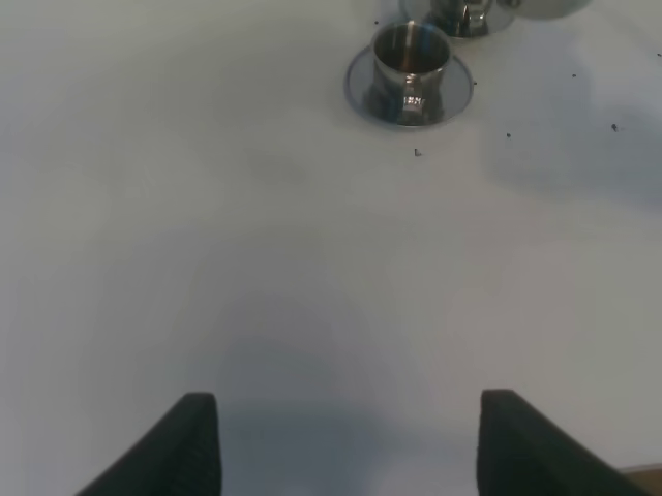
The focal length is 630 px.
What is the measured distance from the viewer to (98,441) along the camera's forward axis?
33.7 cm

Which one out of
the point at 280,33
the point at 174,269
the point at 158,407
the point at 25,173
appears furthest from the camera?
the point at 280,33

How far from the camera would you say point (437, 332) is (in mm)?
367

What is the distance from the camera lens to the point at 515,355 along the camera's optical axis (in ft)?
1.18

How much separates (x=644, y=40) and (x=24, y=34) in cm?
49.2

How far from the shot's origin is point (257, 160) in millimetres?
437

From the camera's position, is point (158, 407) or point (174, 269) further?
point (174, 269)

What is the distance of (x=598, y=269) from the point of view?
38.9 cm

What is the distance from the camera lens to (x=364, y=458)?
330mm

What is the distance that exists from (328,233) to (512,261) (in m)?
0.12

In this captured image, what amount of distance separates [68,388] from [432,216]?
0.790 ft

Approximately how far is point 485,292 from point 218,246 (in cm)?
16.8

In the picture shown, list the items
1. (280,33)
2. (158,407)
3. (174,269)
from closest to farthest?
(158,407) → (174,269) → (280,33)

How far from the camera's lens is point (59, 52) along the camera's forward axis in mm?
496

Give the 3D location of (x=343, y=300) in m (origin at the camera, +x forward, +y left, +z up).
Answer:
(0.379, -0.008, -0.034)

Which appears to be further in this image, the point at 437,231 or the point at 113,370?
the point at 437,231

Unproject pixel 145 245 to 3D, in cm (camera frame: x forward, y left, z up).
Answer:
(40.1, 11.7, -0.1)

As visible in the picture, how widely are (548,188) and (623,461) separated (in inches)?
6.95

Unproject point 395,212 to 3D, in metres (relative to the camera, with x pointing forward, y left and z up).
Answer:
(0.413, -0.043, 0.021)

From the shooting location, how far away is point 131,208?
0.42 meters

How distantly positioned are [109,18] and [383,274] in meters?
0.32

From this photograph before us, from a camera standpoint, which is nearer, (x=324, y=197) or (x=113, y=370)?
(x=113, y=370)

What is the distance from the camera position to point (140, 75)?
0.48 meters
